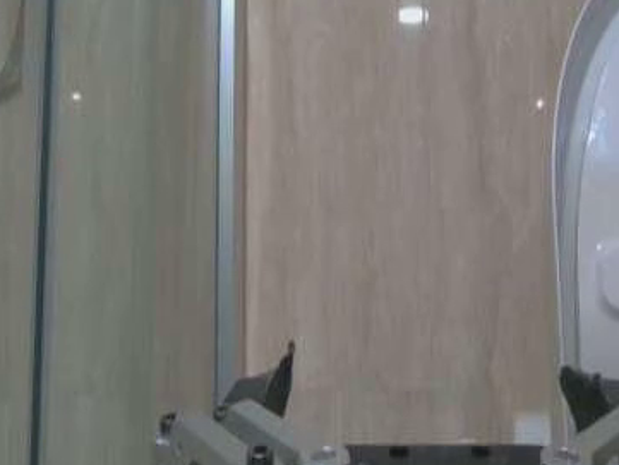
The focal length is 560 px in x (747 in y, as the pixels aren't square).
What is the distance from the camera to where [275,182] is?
0.855 m

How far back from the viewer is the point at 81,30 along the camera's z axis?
0.528 metres

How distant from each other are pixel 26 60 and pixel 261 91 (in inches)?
17.18

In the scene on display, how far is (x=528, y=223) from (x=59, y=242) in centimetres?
57.9

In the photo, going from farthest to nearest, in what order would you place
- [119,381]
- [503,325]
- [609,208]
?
[503,325] → [119,381] → [609,208]

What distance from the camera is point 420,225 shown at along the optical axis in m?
0.794

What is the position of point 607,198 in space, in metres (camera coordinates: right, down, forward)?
(0.256, -0.022, 0.443)

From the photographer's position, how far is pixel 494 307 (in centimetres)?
75.4

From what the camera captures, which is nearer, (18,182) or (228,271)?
(18,182)

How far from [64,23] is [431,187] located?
1.607 feet

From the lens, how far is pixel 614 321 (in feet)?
1.346

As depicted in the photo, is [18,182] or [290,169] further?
[290,169]

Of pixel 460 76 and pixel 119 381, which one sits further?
pixel 460 76

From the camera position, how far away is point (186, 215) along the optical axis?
754 millimetres

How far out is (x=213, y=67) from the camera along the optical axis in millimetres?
824

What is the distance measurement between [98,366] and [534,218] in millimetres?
561

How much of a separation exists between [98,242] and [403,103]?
45.8cm

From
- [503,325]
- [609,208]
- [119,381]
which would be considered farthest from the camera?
[503,325]

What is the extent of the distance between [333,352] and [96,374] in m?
0.336

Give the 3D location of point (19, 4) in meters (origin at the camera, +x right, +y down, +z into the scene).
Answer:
(-0.226, -0.136, 0.477)

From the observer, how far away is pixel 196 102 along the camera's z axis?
0.787 metres

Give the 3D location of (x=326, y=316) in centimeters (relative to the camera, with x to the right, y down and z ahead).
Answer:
(2.5, 9.0, 80.8)

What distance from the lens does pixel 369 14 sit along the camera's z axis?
2.812 feet
